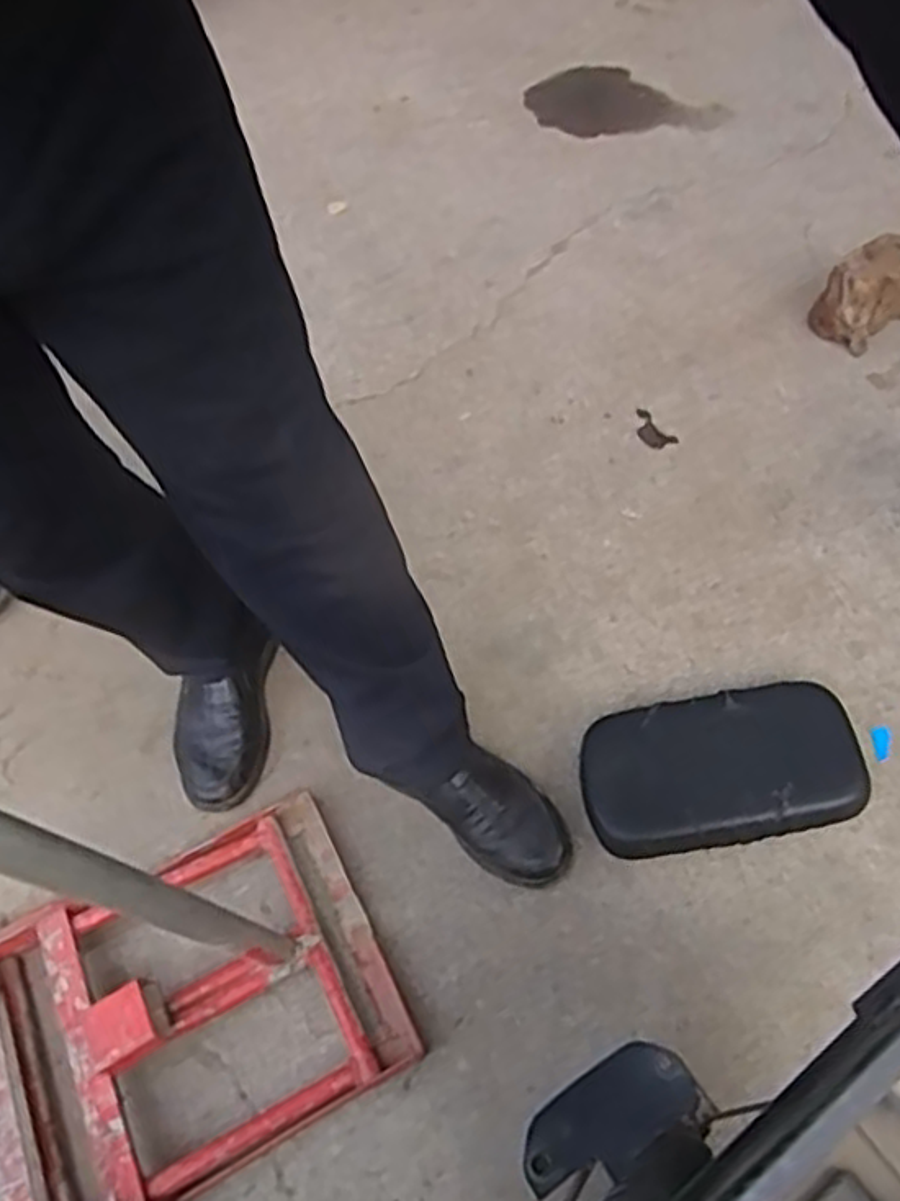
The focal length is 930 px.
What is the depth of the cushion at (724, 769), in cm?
101.4
